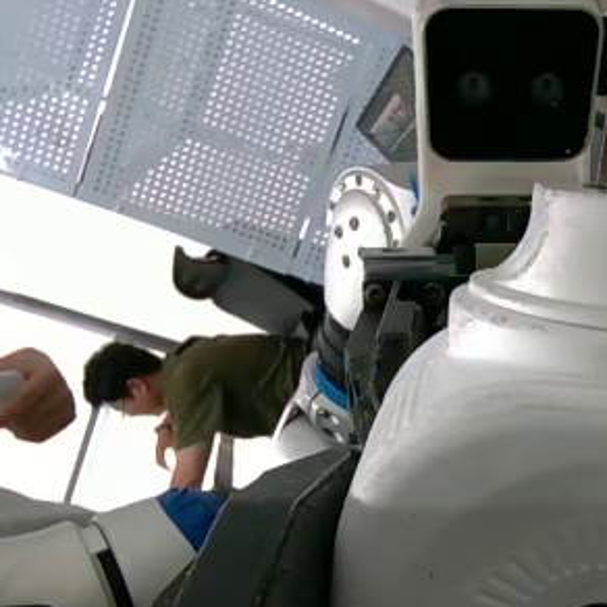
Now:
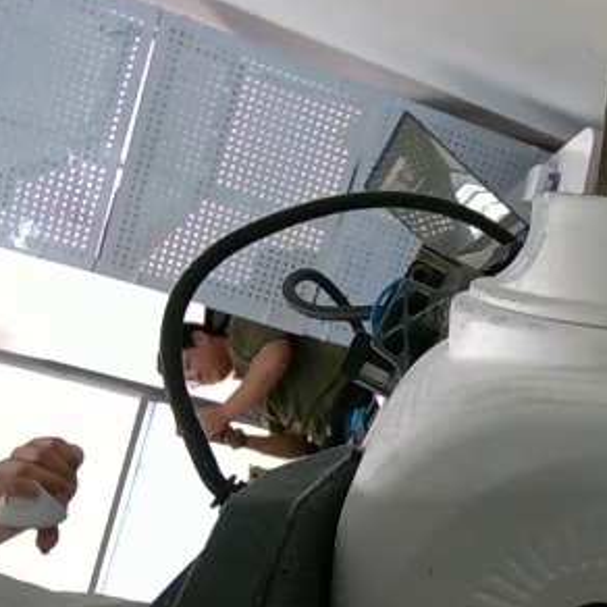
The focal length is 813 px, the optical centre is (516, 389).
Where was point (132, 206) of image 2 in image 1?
[117, 132]
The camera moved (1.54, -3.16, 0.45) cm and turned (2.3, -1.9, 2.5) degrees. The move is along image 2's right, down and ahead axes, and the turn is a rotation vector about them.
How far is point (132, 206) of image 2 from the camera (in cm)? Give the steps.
Same point in image 1: (117, 132)
Lens distortion: too large to triangulate
Estimated depth ≈ 125.9 cm
